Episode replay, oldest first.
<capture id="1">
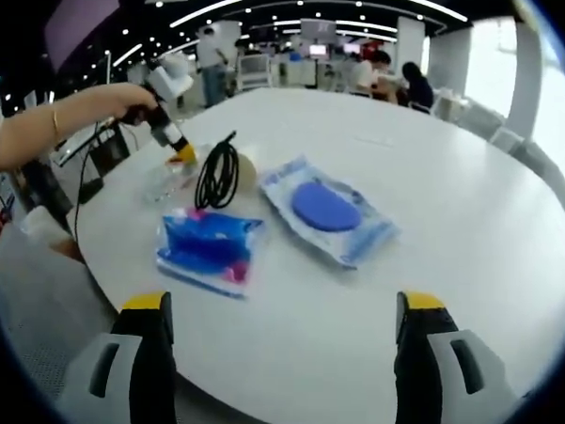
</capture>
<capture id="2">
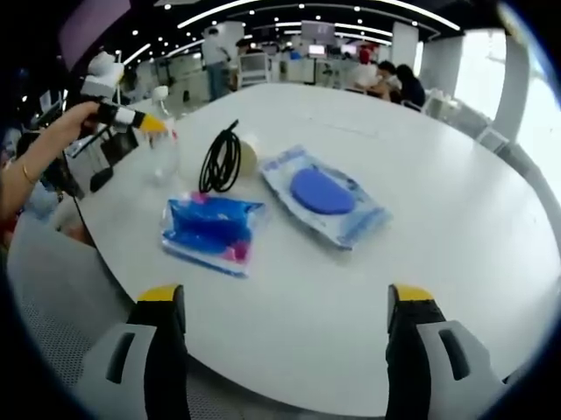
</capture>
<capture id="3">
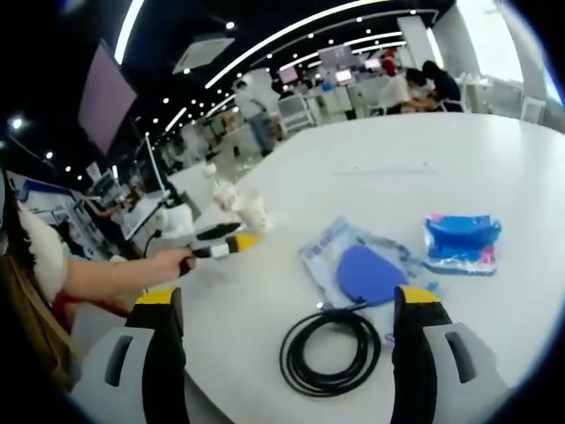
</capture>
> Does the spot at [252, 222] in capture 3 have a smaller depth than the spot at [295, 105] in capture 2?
Yes
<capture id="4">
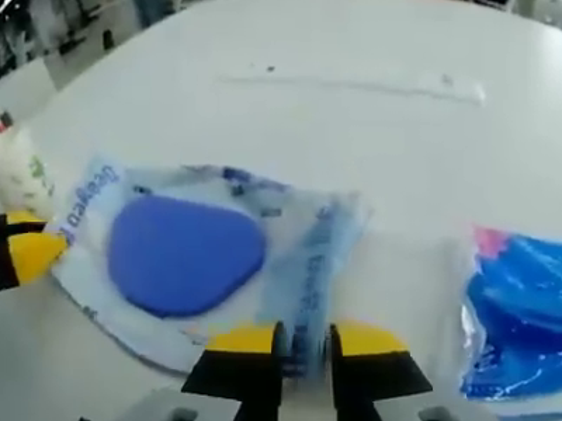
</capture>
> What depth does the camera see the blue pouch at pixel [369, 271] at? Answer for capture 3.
0.224 meters
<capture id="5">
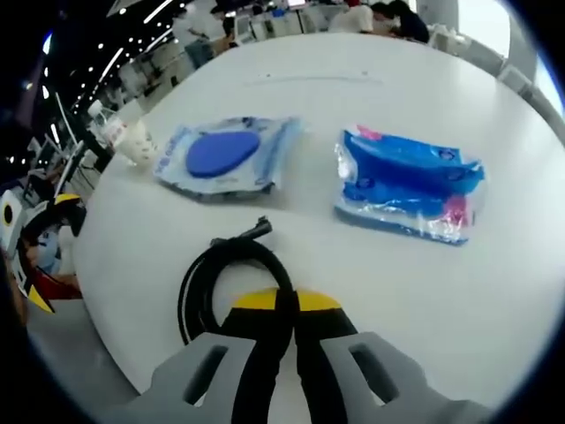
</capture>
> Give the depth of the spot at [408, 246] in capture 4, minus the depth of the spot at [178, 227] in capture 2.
-0.065 meters
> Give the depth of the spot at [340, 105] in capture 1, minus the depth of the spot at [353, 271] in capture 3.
0.469 meters
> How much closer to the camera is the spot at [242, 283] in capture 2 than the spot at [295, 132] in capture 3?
2.556 meters
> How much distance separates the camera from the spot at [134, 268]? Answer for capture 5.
0.169 meters
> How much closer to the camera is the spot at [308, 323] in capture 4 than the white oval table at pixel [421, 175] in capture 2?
0.210 meters
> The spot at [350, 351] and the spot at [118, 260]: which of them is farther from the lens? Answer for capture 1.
The spot at [118, 260]
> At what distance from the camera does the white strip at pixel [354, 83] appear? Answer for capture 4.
0.272 meters
